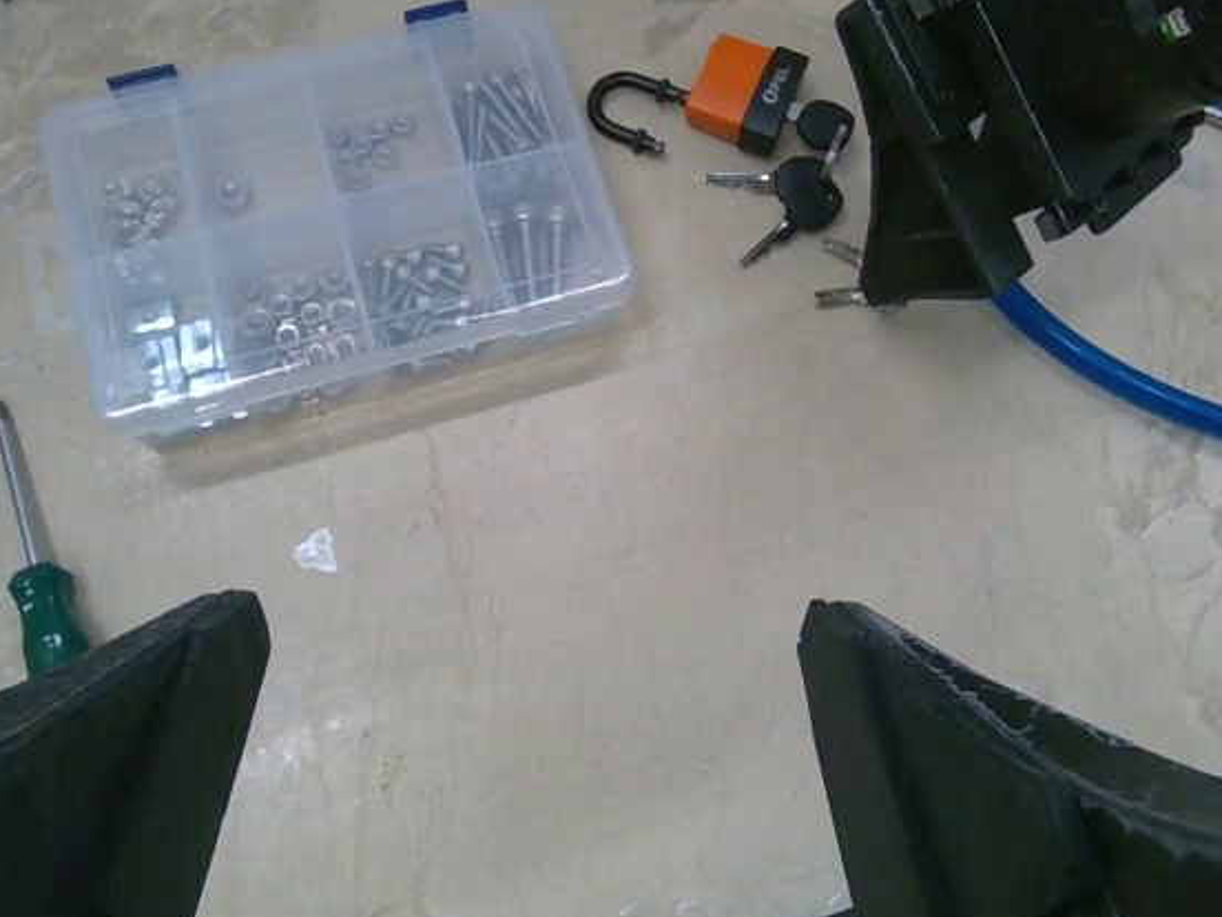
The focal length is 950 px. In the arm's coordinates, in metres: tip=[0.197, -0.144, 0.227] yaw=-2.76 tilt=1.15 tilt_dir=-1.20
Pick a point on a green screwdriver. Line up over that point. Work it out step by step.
Green screwdriver: pixel (34, 554)
Where the gripper would land: (533, 703)
Offset right in the image: about -0.188 m
Offset up in the image: about 0.051 m
Image right, in the arm's axes = (cos(yaw), sin(yaw)) = (cos(-2.76), sin(-2.76)) = (-0.928, -0.372)
Image up, in the arm's axes = (-sin(yaw), cos(yaw)) = (0.372, -0.928)
Move = offset right * image right + offset up * image up = -0.188 * (-0.928, -0.372) + 0.051 * (0.372, -0.928) = (0.193, 0.023) m
Target = tip + move = (0.197, -0.144) + (0.193, 0.023) = (0.390, -0.121) m
Length of the move = sqrt(0.193^2 + 0.023^2) = 0.194 m
Lined up to begin with (within 0.02 m)? 0.194 >= 0.02, so no
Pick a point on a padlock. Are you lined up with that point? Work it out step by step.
Padlock: pixel (747, 94)
Where the gripper would land: (533, 703)
Offset right in the image: about 0.086 m
Offset up in the image: about 0.249 m
Image right, in the arm's axes = (cos(yaw), sin(yaw)) = (cos(-2.76), sin(-2.76)) = (-0.928, -0.372)
Image up, in the arm's axes = (-sin(yaw), cos(yaw)) = (0.372, -0.928)
Move = offset right * image right + offset up * image up = 0.086 * (-0.928, -0.372) + 0.249 * (0.372, -0.928) = (0.013, -0.263) m
Target = tip + move = (0.197, -0.144) + (0.013, -0.263) = (0.210, -0.407) m
Length of the move = sqrt(0.013^2 + (-0.263)^2) = 0.263 m
Lined up (within 0.02 m)? 0.263 >= 0.02, so no
